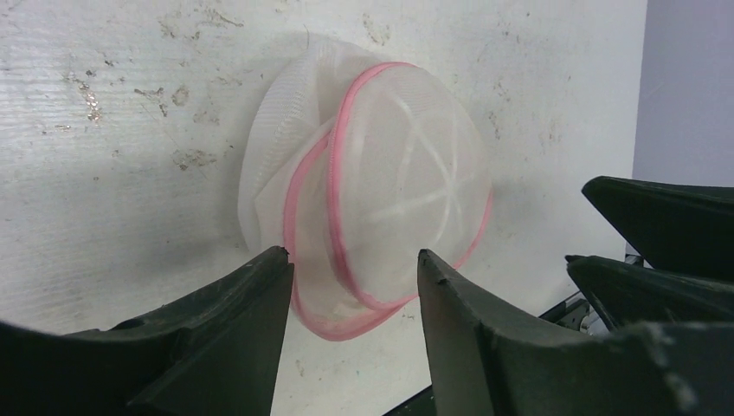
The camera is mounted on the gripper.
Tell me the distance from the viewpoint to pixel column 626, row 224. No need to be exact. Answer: 22 cm
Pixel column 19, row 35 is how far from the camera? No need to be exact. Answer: 15 cm
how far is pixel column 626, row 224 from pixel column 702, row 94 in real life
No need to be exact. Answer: 50 cm
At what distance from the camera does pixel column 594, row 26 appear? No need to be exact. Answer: 45 cm
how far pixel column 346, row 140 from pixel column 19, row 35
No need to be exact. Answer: 14 cm
